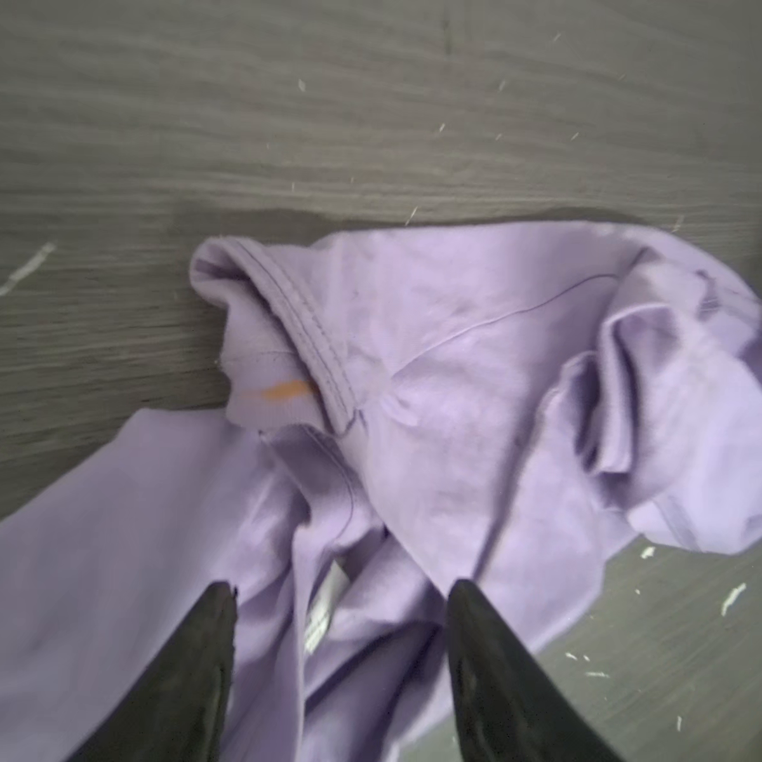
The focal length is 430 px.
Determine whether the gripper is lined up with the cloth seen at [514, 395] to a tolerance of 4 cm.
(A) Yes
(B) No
B
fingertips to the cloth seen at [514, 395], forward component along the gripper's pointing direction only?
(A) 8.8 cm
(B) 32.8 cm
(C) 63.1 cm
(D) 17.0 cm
A
